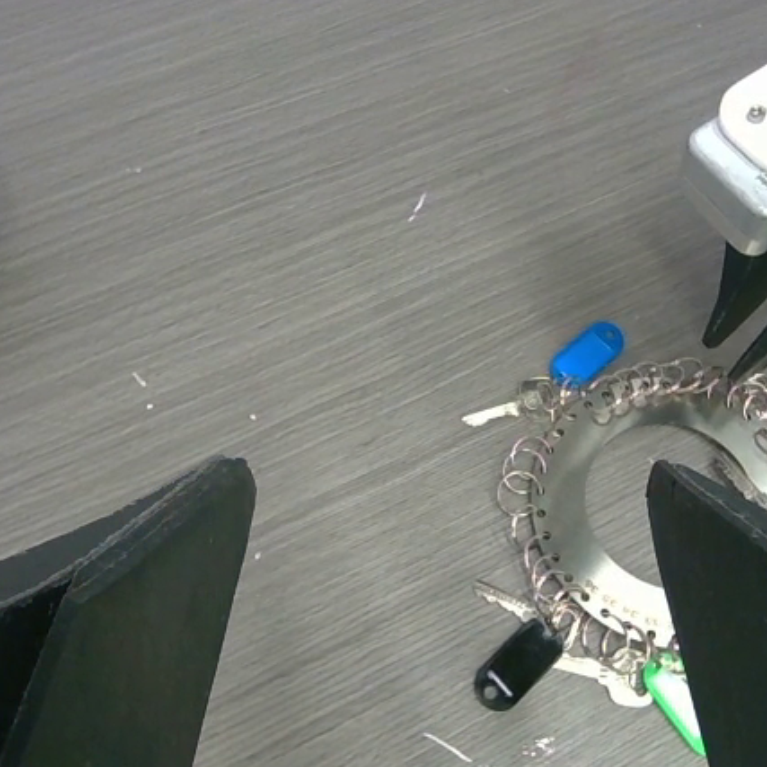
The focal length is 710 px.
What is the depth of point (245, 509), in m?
0.146
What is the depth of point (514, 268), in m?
0.410
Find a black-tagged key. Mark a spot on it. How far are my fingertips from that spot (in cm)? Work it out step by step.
Where the fingertips would meet: pixel (449, 471), depth ≈ 14.9 cm
Black-tagged key: pixel (525, 658), depth ≈ 31.9 cm
Ahead = object depth - fingertip depth = 31.9 - 14.9 = 17.0 cm
Right of the fingertips ≈ 3.1 cm
Down from the fingertips ≈ 10.6 cm
Straight-line distance = √(ahead² + right² + down²) = √(17.0² + 3.1² + 10.6²) = 20.3 cm
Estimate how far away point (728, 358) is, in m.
0.390
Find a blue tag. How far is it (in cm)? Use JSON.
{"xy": [597, 345], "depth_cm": 38.5}
